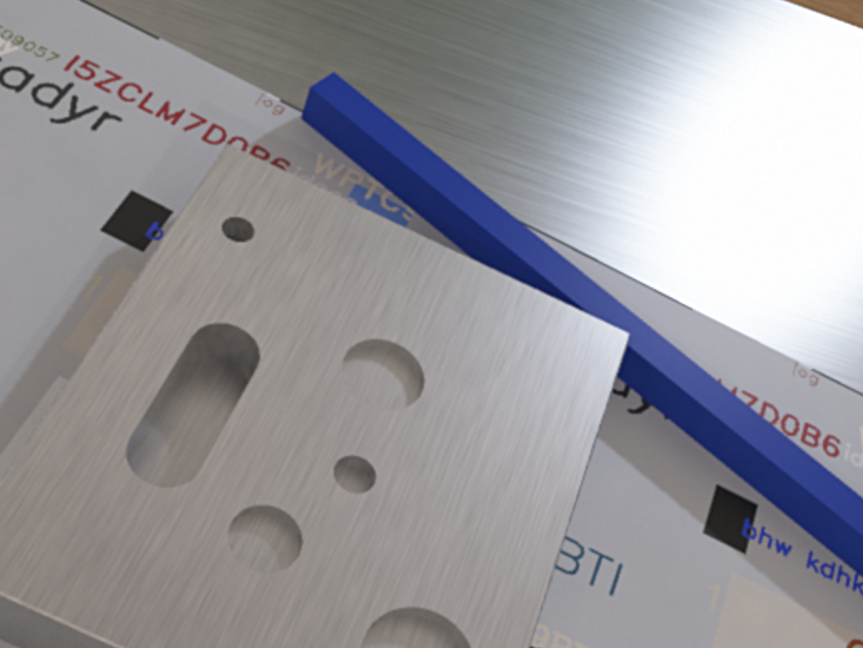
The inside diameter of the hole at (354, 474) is 10 mm.
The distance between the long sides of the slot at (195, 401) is 17 mm.
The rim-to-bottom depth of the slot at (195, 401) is 14 mm.
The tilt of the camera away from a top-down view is 41°.
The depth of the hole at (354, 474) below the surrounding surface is 5 mm.
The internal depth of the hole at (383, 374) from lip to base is 3 mm.
